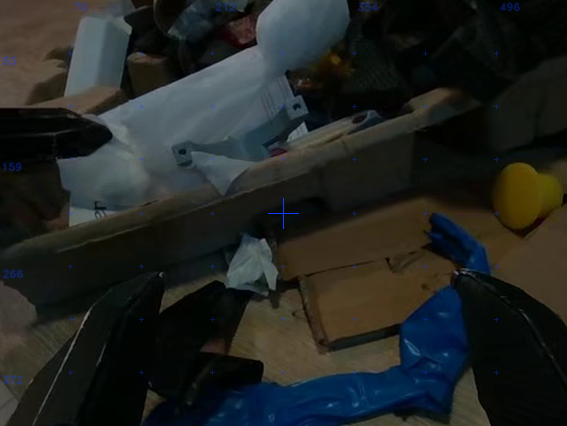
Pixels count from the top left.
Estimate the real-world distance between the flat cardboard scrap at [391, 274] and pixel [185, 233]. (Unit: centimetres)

Looks like 9.9 cm.

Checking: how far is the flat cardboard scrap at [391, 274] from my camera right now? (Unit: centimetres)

The depth is 21.5 cm.

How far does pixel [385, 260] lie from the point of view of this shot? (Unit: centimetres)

It's roughly 22.2 cm from the lens.

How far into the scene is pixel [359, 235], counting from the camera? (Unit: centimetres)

Approximately 23.7 cm.

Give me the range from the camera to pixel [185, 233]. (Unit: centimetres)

About 23.6 cm from the camera.

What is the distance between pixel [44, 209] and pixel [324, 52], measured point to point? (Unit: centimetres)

About 17.8 cm.

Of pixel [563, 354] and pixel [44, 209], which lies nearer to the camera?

Pixel [563, 354] is closer.

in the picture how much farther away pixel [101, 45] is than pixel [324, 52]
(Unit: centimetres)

Pixel [101, 45] is farther by 11.7 cm.

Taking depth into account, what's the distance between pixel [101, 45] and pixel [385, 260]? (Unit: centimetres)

Around 28.4 cm, point to point.

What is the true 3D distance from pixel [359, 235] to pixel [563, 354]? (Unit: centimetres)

That's roughly 16.4 cm.

